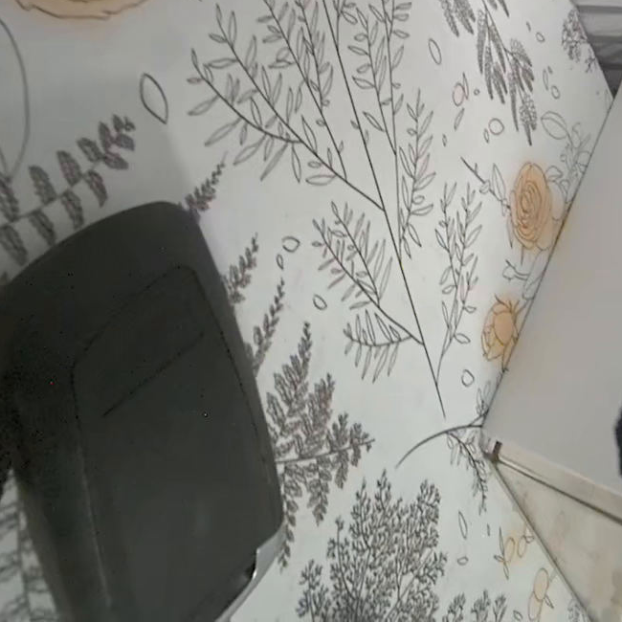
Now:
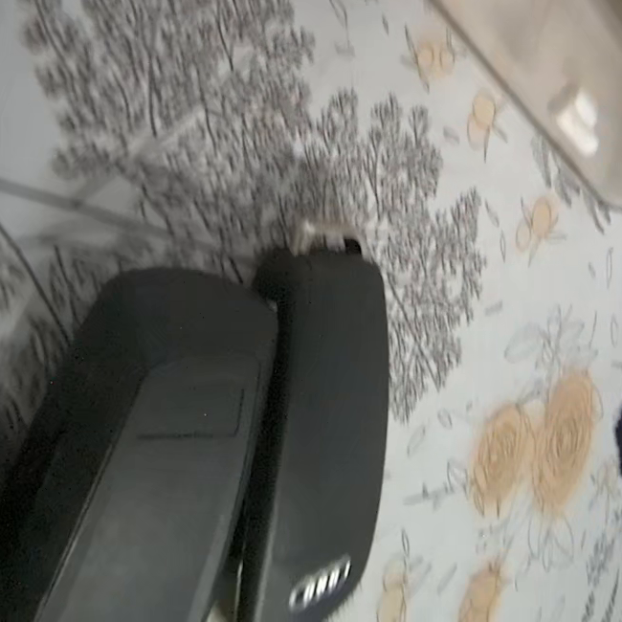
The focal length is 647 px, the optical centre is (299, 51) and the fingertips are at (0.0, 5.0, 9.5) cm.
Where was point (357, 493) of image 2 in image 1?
out of view
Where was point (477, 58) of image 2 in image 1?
[539, 541]
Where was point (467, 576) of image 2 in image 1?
out of view
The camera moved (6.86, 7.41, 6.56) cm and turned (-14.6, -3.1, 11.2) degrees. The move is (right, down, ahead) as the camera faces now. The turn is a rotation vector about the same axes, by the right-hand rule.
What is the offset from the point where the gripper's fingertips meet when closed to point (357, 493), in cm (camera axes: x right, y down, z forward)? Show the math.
Same point in image 1: out of view, so can't triangulate
Depth ≈ 11.9 cm
Right of the camera ≈ 1.1 cm
Down from the camera ≈ 7.6 cm
Offset = (right, down, depth) - fingertips = (1.1, 7.6, 11.9) - (0.0, 5.0, 9.5) = (1.1, 2.6, 2.4) cm
Between the fingers? no
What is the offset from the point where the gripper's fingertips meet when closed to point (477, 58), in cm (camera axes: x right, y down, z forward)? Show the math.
Same point in image 1: (539, 541)
Lens distortion: small, but non-square pixels can throw off triangulation
Depth ≈ 17.7 cm
Right of the camera = (x - centre x) × depth / focal length = (477 - 299) × 17.7 / 647 = 4.9 cm
Down from the camera = (y - centre y) × depth / focal length = (58 - 51) × 17.7 / 647 = 0.2 cm
Offset = (right, down, depth) - fingertips = (4.9, 0.2, 17.7) - (0.0, 5.0, 9.5) = (4.9, -4.8, 8.2) cm
Between the fingers? no
